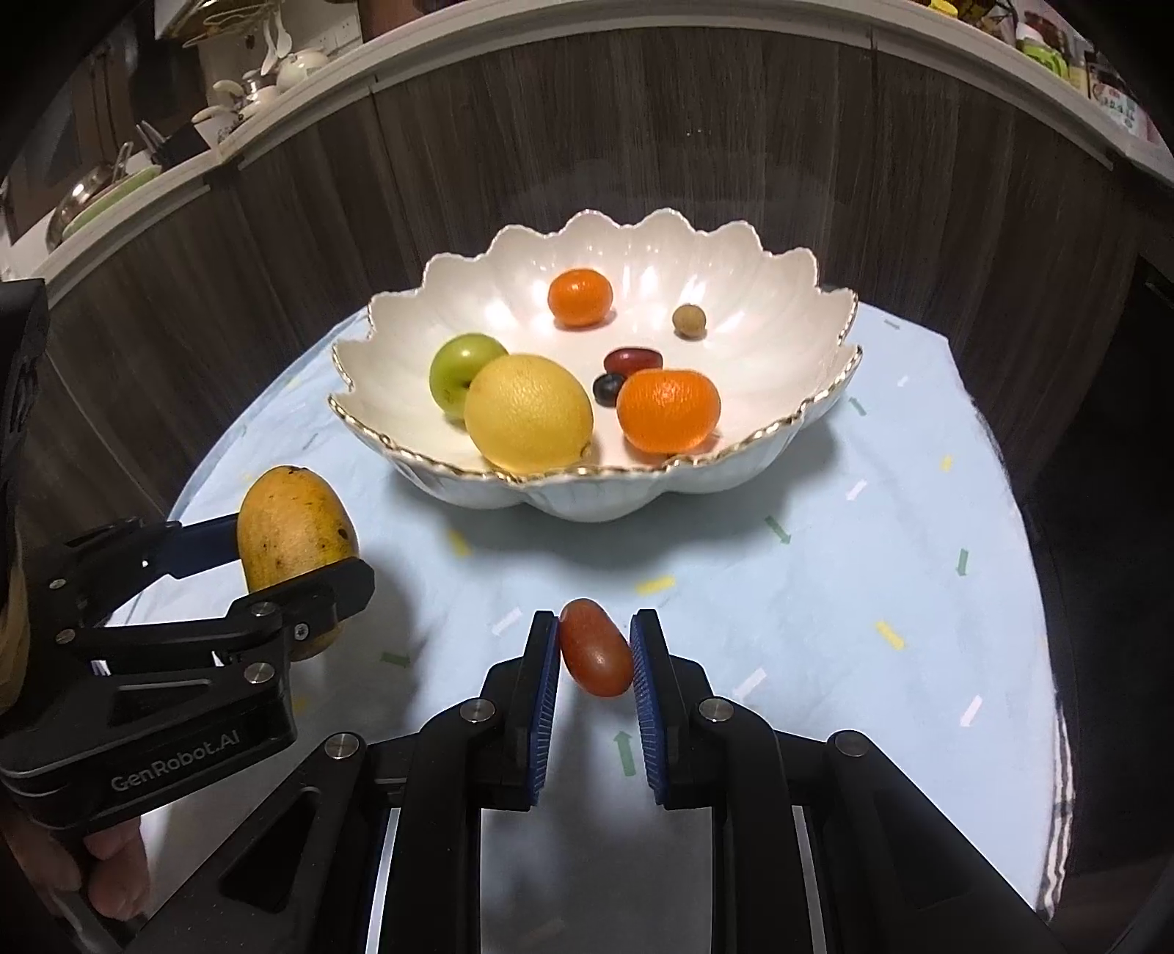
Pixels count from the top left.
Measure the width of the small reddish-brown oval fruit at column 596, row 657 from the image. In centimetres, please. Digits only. 1.6
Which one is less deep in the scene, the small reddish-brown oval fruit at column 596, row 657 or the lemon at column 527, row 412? small reddish-brown oval fruit
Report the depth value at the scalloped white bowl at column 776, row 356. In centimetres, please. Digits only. 23.2
